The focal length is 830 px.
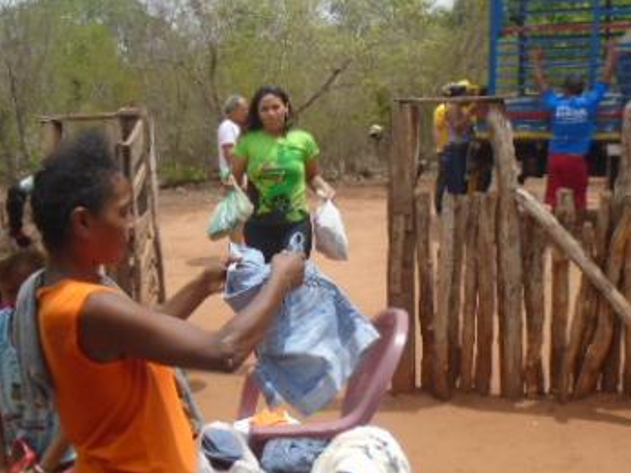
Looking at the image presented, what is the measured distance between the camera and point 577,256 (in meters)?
4.54

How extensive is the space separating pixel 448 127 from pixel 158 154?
8179 mm

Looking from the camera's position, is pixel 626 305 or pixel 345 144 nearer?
pixel 626 305

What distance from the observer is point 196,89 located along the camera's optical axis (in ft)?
52.4

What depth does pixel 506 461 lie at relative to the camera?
13.7 feet

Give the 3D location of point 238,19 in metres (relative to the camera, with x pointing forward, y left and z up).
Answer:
(15.52, 1.45, 4.07)

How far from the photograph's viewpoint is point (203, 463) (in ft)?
6.96

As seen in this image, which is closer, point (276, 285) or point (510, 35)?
point (276, 285)

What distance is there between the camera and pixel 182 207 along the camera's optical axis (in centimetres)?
1296

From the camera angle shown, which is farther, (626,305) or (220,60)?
(220,60)

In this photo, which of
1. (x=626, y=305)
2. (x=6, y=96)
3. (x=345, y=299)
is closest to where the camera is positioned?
(x=345, y=299)

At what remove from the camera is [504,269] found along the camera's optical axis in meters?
4.72

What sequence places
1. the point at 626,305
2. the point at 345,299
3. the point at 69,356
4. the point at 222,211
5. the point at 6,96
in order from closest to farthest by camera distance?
1. the point at 69,356
2. the point at 345,299
3. the point at 222,211
4. the point at 626,305
5. the point at 6,96

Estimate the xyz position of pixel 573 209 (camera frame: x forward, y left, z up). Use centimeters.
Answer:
(466, -143, 15)

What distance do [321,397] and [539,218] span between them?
105 inches

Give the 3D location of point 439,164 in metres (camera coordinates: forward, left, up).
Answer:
(9.04, -1.34, 0.78)

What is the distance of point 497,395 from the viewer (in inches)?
194

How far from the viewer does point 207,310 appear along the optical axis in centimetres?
691

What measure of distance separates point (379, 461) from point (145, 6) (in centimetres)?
1505

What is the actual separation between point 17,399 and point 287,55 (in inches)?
556

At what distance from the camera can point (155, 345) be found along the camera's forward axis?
1503 millimetres

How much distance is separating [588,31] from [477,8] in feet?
25.8

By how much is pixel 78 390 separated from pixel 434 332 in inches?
136
